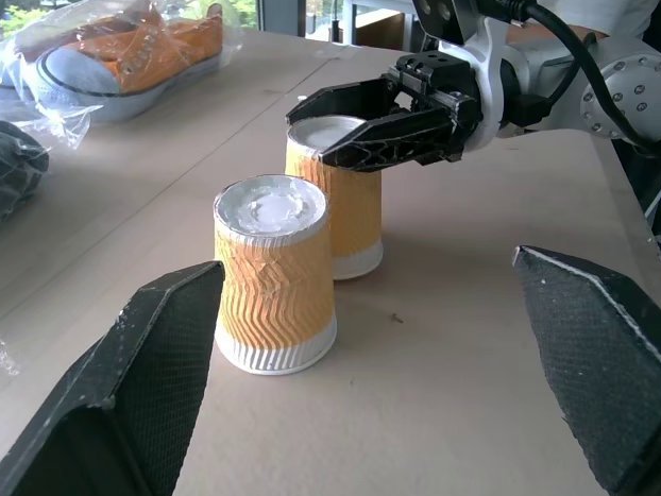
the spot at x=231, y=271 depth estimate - 18.9 cm.
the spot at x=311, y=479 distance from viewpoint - 17.4 cm.
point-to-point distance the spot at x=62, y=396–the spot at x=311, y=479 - 14.2 cm.
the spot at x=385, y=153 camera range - 22.5 cm.
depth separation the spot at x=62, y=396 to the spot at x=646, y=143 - 22.0 cm.
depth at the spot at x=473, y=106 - 22.9 cm.
